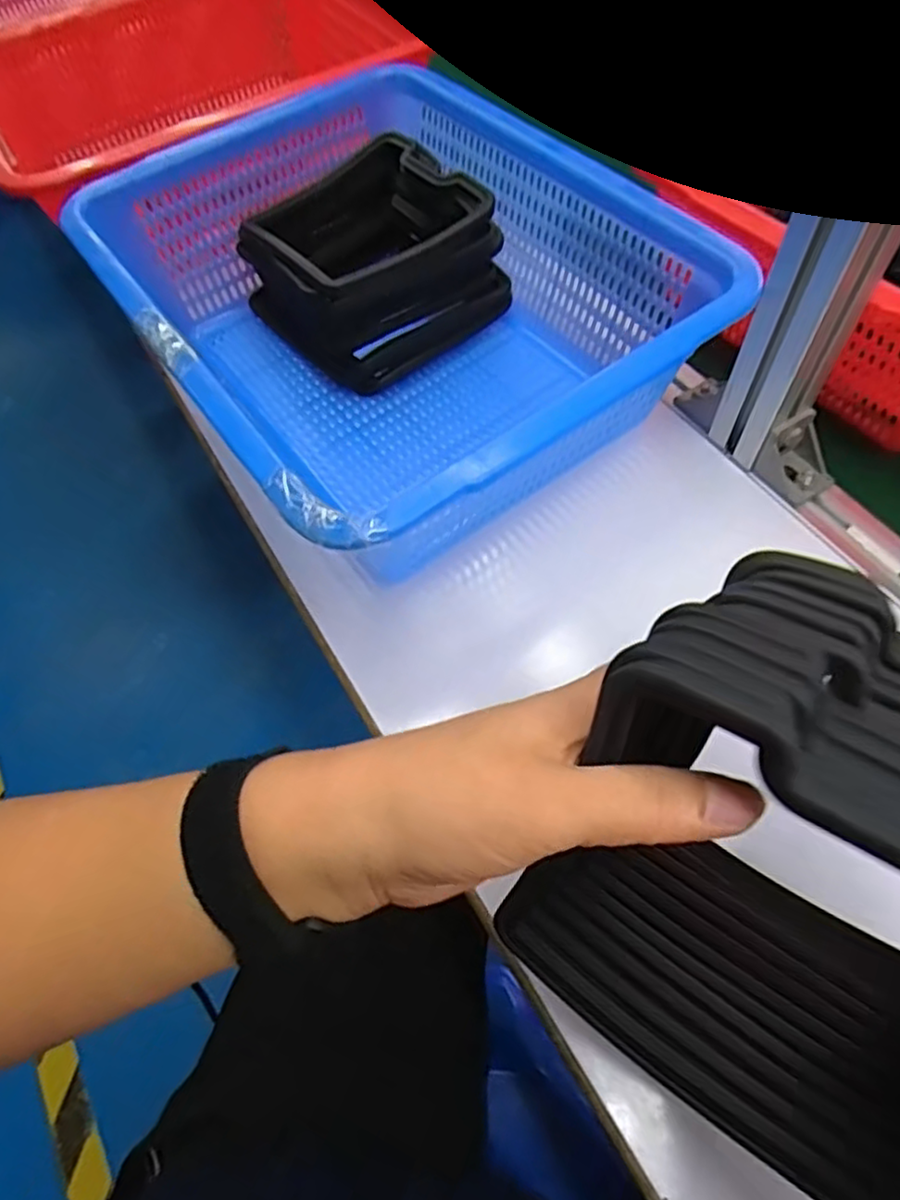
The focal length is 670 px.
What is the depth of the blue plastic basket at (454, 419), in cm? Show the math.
Edge pixels: (300, 534), (700, 222)
Actual span ≈ 35.9 cm
Span in pixels = √((700 - 300)² + (534 - 222)²) = 507 px
Distance from the camera = focal length × actual span / span in pixels = 670 × 35.9 / 507 = 47.4 cm
